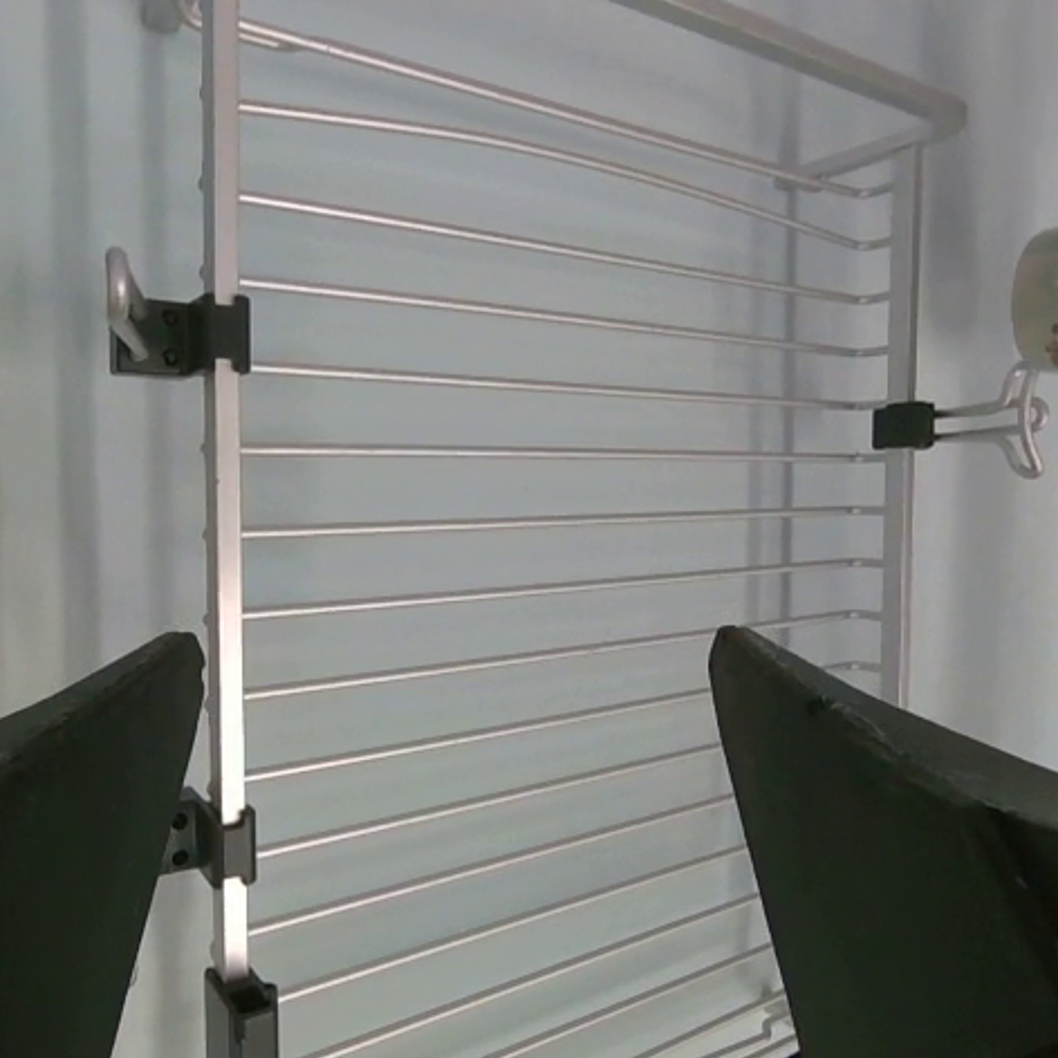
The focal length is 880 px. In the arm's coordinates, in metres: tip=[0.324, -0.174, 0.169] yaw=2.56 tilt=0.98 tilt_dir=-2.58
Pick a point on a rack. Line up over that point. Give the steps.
Rack: pixel (563, 368)
Where the gripper would land: (202, 590)
Gap right in the image ≈ 0.146 m
Gap up in the image ≈ 0.085 m
Image right, in the arm's axes = (cos(yaw), sin(yaw)) = (cos(2.56), sin(2.56)) = (-0.836, 0.549)
Image up, in the arm's axes = (-sin(yaw), cos(yaw)) = (-0.549, -0.836)
Move = gap right × image right + gap up × image up = 0.146 × (-0.836, 0.549) + 0.085 × (-0.549, -0.836) = (-0.169, 0.009) m
New position = tip + move = (0.324, -0.174) + (-0.169, 0.009) = (0.155, -0.165) m
Length of the move = √((-0.169)² + 0.009²) = 0.169 m
Lined up to begin with (within 0.02 m)? 0.169 ≥ 0.02, so no
